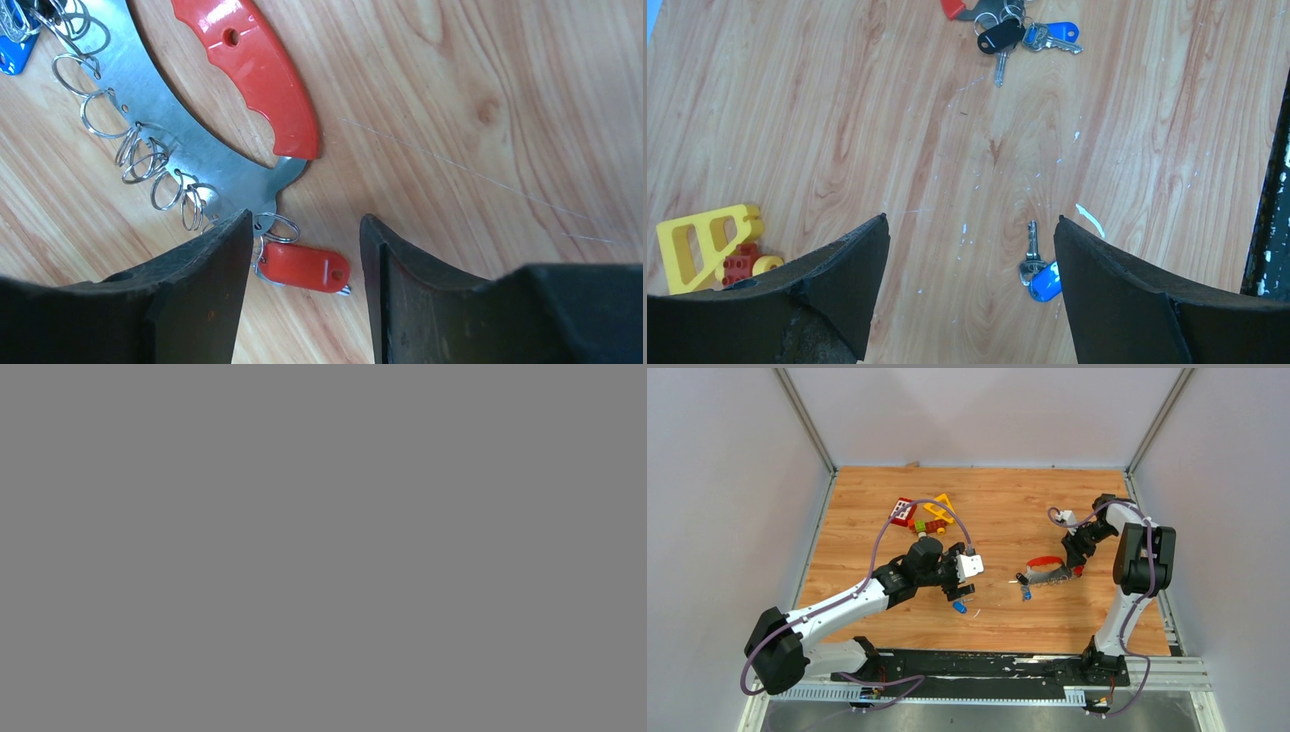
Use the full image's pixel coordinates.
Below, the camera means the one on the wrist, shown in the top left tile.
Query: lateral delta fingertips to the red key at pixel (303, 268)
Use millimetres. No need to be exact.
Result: 2 millimeters left
